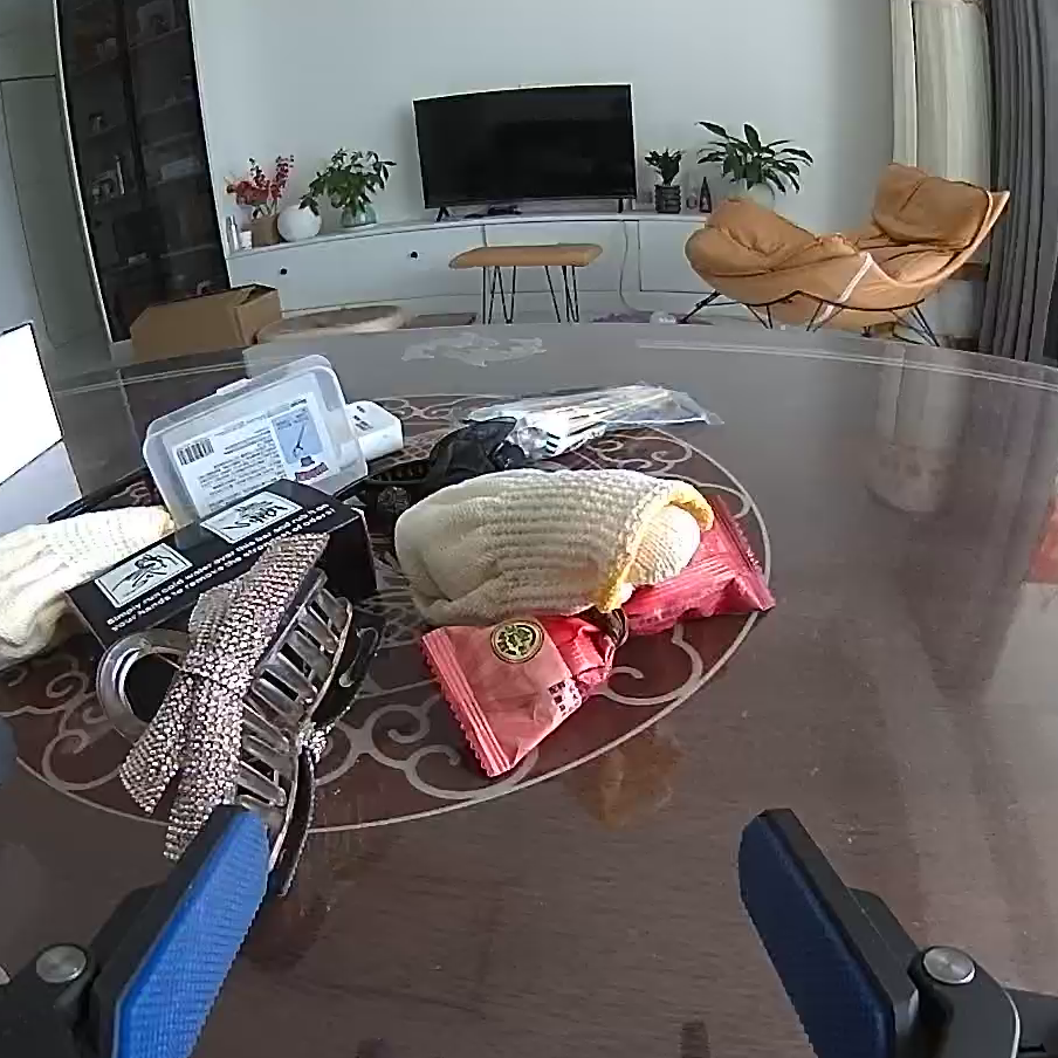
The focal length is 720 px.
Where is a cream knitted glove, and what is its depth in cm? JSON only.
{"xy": [495, 547], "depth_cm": 20.6}
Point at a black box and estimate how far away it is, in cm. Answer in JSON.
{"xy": [150, 589], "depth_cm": 21.9}
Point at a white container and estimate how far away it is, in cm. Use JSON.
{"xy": [281, 425], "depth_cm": 28.8}
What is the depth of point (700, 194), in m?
2.43
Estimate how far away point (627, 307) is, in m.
2.60
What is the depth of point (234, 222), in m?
2.76
